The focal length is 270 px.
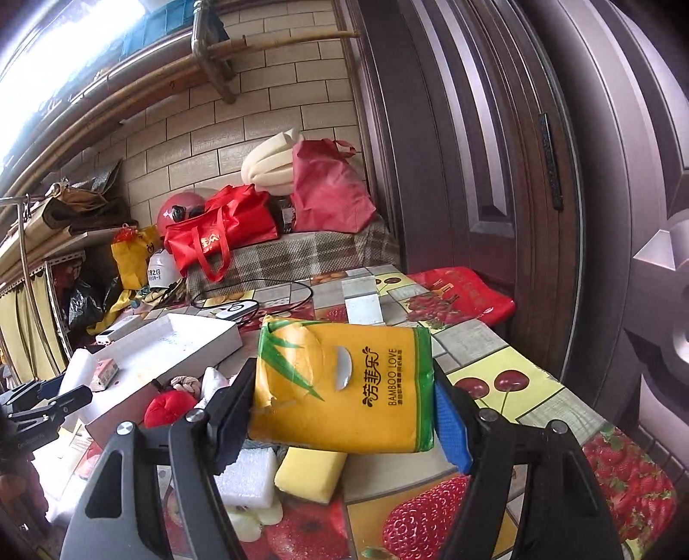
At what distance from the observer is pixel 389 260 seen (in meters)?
0.83

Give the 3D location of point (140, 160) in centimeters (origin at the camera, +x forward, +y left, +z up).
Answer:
(92.8, 101.3, 66.5)

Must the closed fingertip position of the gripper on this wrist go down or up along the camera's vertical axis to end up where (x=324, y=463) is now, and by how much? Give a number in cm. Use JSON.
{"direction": "down", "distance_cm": 8.3}

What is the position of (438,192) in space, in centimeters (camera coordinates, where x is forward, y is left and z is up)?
(79.4, -32.1, 33.0)

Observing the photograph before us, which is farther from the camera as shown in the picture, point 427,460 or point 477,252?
point 477,252

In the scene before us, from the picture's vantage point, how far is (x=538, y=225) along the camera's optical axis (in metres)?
0.31

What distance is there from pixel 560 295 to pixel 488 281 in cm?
39.3

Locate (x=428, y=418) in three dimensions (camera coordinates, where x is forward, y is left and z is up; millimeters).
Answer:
(85, -32, -46)

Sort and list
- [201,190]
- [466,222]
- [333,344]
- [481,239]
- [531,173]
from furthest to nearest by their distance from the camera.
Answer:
[201,190], [466,222], [481,239], [531,173], [333,344]

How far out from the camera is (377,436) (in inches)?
3.19

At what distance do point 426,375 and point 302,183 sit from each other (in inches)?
31.13

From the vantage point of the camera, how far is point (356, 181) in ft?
2.61

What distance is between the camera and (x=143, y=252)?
0.87m

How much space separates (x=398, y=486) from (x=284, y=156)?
0.91 metres

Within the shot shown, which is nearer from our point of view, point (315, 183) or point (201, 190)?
point (315, 183)

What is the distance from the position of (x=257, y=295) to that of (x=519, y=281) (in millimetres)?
662

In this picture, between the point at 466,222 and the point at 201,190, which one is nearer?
the point at 466,222

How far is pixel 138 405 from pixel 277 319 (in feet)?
0.92

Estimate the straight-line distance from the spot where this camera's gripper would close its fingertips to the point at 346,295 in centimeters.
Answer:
30.1

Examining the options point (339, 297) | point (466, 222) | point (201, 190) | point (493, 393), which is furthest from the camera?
point (201, 190)

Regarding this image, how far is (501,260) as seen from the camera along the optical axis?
0.59 meters

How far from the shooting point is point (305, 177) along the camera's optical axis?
0.77m

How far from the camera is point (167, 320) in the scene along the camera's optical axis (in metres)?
0.50

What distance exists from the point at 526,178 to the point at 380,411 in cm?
40.9

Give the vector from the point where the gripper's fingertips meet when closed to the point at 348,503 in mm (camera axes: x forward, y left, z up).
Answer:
(16, -4, -114)

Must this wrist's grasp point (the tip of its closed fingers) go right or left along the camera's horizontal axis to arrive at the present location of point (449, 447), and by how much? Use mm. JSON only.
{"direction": "right", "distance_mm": 35}

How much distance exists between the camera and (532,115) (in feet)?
0.80
